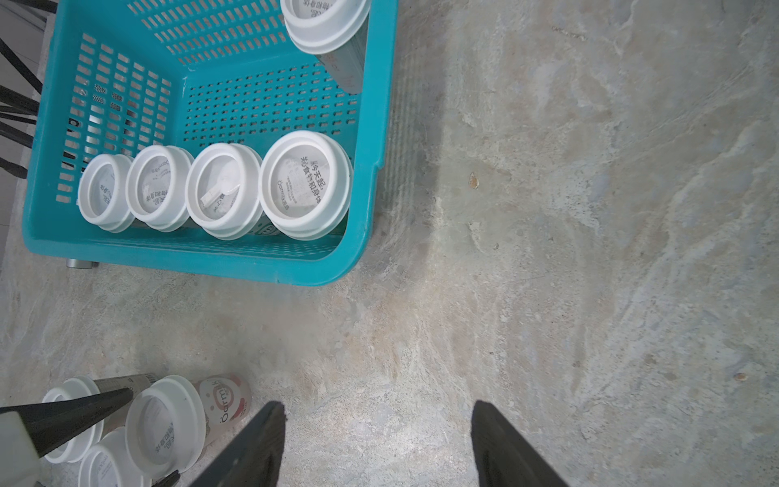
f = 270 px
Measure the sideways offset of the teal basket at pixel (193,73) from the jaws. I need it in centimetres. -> 24.3 centimetres to the left
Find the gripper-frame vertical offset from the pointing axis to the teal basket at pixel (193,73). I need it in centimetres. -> 12.7 centimetres up
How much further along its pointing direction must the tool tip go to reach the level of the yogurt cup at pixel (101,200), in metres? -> Approx. 0.209 metres
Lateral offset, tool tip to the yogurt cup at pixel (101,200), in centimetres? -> 28.6 centimetres to the left
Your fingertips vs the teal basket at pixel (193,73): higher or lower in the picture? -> Lower
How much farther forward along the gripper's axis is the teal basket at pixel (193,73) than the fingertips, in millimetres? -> Approx. 349 millimetres
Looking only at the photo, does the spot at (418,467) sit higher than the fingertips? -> No
